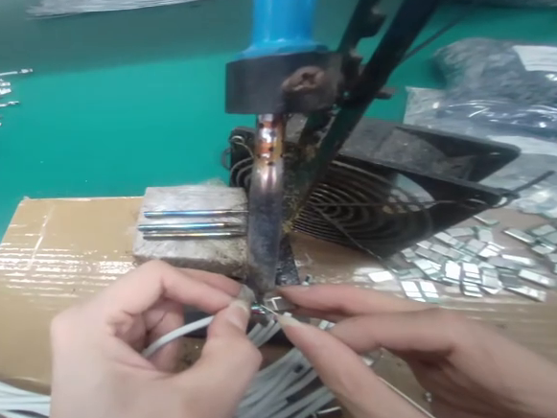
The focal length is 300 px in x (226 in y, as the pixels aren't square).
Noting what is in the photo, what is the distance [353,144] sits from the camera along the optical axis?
0.176 m

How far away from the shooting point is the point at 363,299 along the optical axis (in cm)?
15.6

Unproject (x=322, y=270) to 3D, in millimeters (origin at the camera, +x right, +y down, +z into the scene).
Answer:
(27, 58, 262)

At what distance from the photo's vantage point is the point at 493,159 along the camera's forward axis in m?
0.191

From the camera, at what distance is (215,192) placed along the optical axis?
8.72 inches

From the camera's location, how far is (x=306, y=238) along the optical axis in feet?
0.894

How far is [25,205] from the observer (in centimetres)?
24.2

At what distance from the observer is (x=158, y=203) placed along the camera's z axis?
0.680ft

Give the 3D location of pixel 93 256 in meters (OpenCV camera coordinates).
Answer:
(-0.149, 0.059, 0.232)

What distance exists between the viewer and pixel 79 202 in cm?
25.5

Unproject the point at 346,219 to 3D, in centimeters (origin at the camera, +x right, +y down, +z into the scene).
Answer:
(3.7, 0.8, 22.7)

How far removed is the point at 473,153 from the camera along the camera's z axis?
0.190 metres
